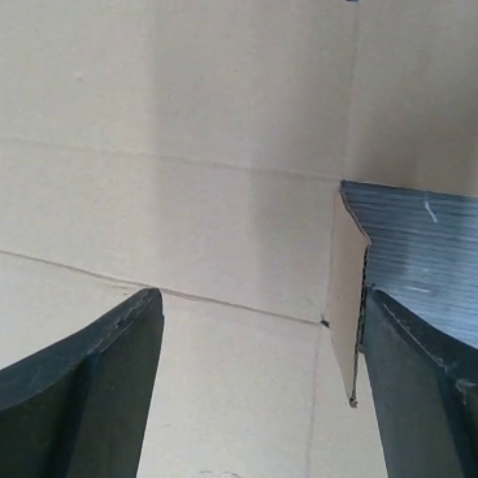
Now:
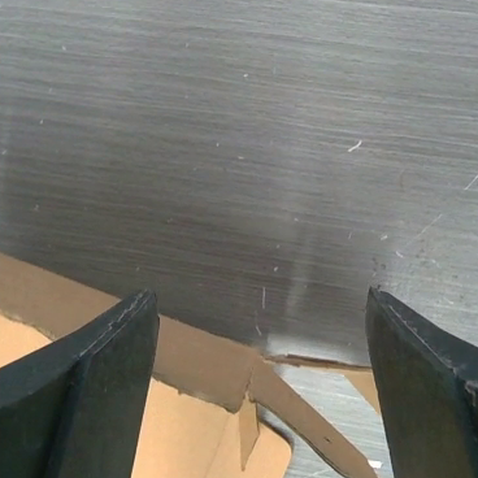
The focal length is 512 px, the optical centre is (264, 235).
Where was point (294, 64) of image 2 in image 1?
out of view
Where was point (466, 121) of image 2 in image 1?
out of view
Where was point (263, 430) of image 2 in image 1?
hidden
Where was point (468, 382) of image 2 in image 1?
on the gripper
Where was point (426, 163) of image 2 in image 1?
out of view
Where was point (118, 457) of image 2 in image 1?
on the gripper
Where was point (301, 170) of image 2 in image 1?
out of view
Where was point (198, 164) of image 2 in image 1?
out of view
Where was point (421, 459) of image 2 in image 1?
on the gripper
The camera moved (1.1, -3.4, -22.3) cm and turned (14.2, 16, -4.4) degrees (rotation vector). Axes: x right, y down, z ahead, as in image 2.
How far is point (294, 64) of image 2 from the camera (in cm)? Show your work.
Match in image 1: out of view, so can't triangulate
Estimated depth ≈ 39.2 cm
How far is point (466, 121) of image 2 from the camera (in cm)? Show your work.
Match in image 1: out of view, so can't triangulate
Estimated depth ≈ 37.7 cm
